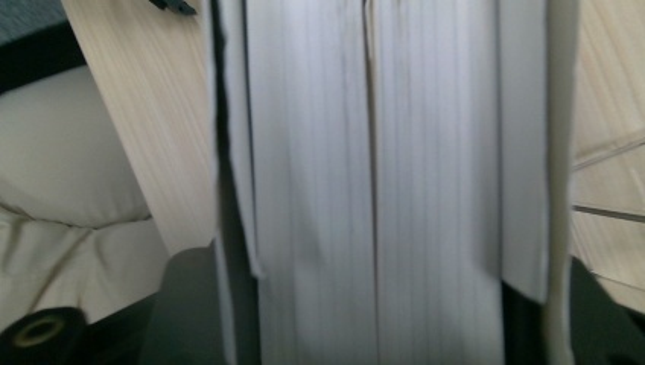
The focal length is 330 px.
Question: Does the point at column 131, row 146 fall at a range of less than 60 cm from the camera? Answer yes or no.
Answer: yes

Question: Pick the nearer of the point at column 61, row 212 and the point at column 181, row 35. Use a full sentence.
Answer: Between the point at column 61, row 212 and the point at column 181, row 35, the one closer to the camera is the point at column 181, row 35.

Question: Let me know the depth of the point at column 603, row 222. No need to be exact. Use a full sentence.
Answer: From the viewpoint of this photo, the point at column 603, row 222 is 24 cm away.

